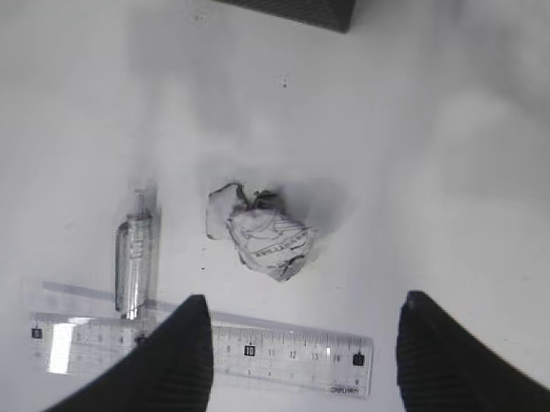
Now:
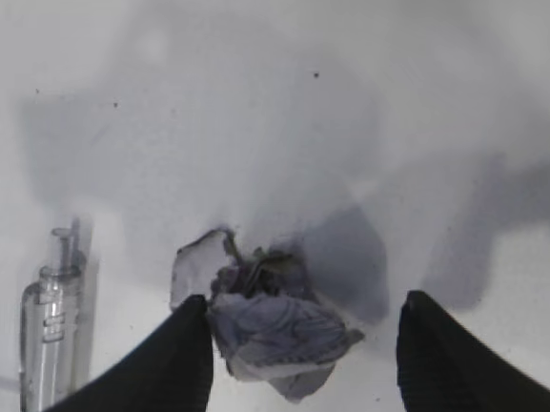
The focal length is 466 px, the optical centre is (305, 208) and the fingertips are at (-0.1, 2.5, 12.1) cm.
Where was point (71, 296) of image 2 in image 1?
[146, 230]
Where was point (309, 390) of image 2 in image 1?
[290, 275]
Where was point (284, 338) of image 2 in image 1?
[270, 233]
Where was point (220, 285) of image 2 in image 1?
[234, 212]
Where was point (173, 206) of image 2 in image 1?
[205, 170]
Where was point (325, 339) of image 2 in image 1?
[293, 232]
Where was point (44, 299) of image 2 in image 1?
[130, 231]
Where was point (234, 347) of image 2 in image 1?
[243, 244]
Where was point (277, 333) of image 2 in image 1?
[266, 230]
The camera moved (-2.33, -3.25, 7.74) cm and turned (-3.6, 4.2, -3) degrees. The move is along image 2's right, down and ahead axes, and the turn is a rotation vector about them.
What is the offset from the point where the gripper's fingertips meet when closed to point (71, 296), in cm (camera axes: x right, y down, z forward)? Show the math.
In image 1: (146, 230)
Lens distortion: small
With the camera's turn undone = (146, 230) rotated by (3.6, -4.2, 3) degrees = (107, 191)
Disparity in y = 191 - 296 = -105 px
Pixels from centre = 191 - 208 = -17 px
Depth = (focal length * move down - pixels from centre * move ahead) / disparity = (466 * (-3.25) - (-17) * 7.74) / (-105) = (-1514.5 - (-131.58)) / (-105) = -1382.92 / (-105) = 13.2 cm
Right of the camera = (x - centre x) * depth / focal length = (71 - 305) * 13.2 / 466 = -6.6 cm
Down from the camera = (y - centre y) * depth / focal length = (296 - 208) * 13.2 / 466 = 2.5 cm
From the fingertips = (right, down, depth) - fingertips = (-6.6, 2.5, 13.2) - (-0.1, 2.5, 12.1) = (-6.5, 0.0, 1.1) cm
Is that point where the fingertips would close? no
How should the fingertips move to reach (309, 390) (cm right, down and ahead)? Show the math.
In image 1: (290, 275)
Lens distortion: small
With the camera's turn undone = (290, 275) rotated by (3.6, -4.2, 3) degrees = (253, 244)
Disparity in y = 244 - 390 = -146 px
Pixels from centre = 244 - 208 = 36 px
Depth = (focal length * move down - pixels from centre * move ahead) / disparity = (466 * (-3.25) - 36 * 7.74) / (-146) = (-1514.5 - 278.64) / (-146) = -1793.14 / (-146) = 12.3 cm
Right of the camera = (x - centre x) * depth / focal length = (309 - 305) * 12.3 / 466 = 0.1 cm
Down from the camera = (y - centre y) * depth / focal length = (390 - 208) * 12.3 / 466 = 4.8 cm
From the fingertips = (right, down, depth) - fingertips = (0.1, 4.8, 12.3) - (-0.1, 2.5, 12.1) = (0.2, 2.3, 0.2) cm
Is that point where the fingertips would close? no
